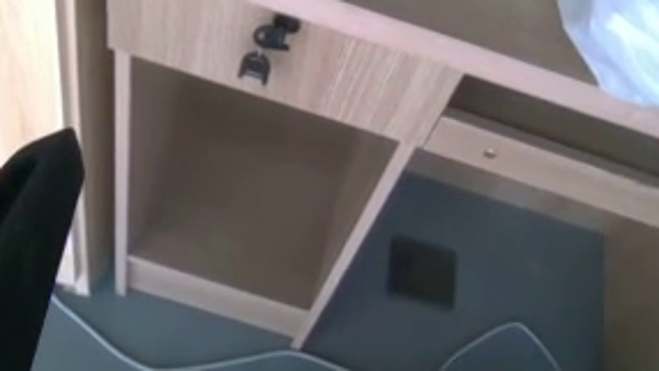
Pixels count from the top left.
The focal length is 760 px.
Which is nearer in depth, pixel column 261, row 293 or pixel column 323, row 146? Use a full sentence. In this photo, of pixel column 261, row 293 and pixel column 323, row 146, the one closer to the camera is pixel column 261, row 293.
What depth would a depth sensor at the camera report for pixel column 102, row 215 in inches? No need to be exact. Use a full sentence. Seen from the camera, pixel column 102, row 215 lies at a depth of 38 in.
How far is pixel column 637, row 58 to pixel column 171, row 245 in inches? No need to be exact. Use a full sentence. The distance of pixel column 637, row 58 from pixel column 171, row 245 is about 27 in.
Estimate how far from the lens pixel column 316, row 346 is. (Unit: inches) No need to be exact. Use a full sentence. Pixel column 316, row 346 has a depth from the camera of 46 in.
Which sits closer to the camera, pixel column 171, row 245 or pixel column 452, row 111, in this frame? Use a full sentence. Of pixel column 171, row 245 and pixel column 452, row 111, the one in front from the camera's view is pixel column 452, row 111.
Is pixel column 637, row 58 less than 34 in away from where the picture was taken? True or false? true
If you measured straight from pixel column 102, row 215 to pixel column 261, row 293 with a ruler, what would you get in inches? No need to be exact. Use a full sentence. Going straight from pixel column 102, row 215 to pixel column 261, row 293 covers 10 in.
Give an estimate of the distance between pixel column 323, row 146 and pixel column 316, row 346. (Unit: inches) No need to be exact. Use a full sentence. From pixel column 323, row 146 to pixel column 316, row 346 it is 12 in.
